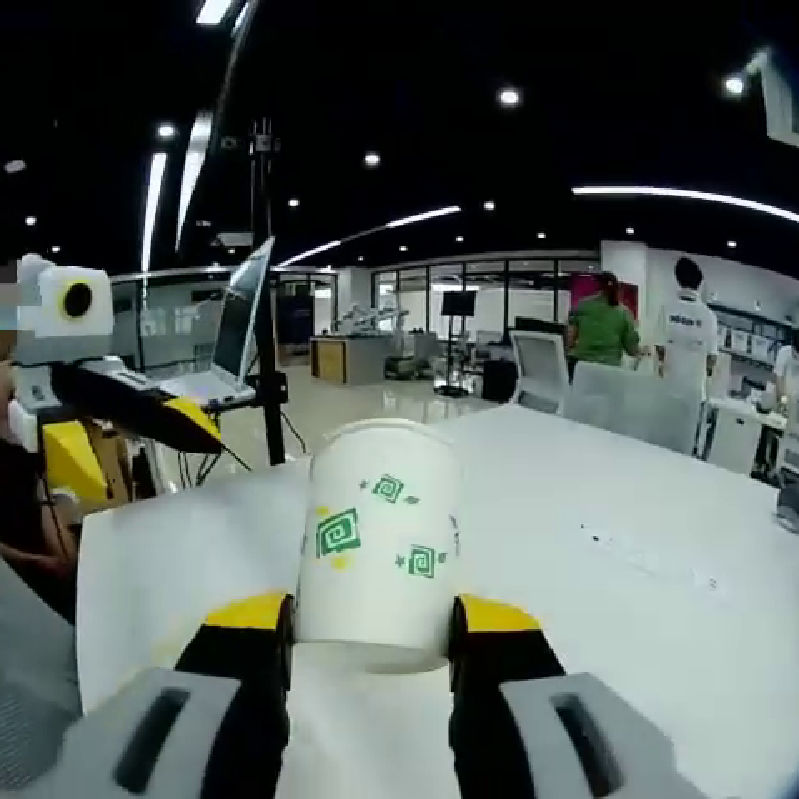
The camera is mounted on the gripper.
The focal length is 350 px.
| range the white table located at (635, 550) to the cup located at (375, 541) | 46.2 centimeters |
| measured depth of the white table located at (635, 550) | 35.7 centimeters |
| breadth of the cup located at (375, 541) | 5.2 centimeters |
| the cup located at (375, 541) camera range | 10.0 centimeters |
